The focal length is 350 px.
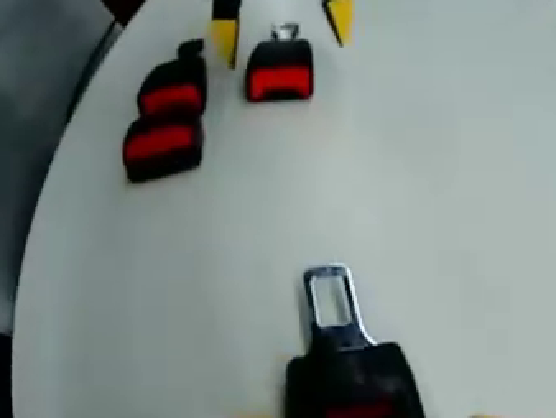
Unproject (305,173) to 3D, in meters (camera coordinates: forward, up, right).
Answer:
(0.212, 0.022, 0.016)

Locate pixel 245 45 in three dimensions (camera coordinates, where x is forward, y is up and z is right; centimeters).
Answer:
(33.5, 17.0, -4.1)

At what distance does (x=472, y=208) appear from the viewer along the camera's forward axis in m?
0.188

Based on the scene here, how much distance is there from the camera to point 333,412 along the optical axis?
0.101 m

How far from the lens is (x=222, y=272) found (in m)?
0.175

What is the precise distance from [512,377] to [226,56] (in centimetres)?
29.9

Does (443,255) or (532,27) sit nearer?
(443,255)

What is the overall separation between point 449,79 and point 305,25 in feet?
0.577

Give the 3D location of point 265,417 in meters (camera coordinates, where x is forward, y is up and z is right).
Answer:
(0.129, -0.086, -0.009)

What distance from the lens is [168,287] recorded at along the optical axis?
0.172 m

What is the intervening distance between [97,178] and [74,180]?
0.024m

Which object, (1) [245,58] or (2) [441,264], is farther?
(1) [245,58]

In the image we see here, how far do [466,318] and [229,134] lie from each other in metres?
0.190

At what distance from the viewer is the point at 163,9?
0.467 meters

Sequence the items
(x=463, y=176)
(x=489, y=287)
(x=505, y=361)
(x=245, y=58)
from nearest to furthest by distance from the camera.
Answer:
(x=505, y=361) < (x=489, y=287) < (x=463, y=176) < (x=245, y=58)

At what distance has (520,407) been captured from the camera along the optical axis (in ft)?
0.374

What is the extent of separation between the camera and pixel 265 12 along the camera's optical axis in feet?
1.316

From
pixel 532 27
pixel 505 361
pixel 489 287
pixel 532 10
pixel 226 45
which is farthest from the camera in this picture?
pixel 532 10

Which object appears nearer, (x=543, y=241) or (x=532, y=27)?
(x=543, y=241)

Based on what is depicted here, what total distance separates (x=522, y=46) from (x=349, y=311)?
18.11 inches

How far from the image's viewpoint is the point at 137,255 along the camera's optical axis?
0.610 feet

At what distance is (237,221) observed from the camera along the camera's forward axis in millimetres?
194

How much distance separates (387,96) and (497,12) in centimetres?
43.5
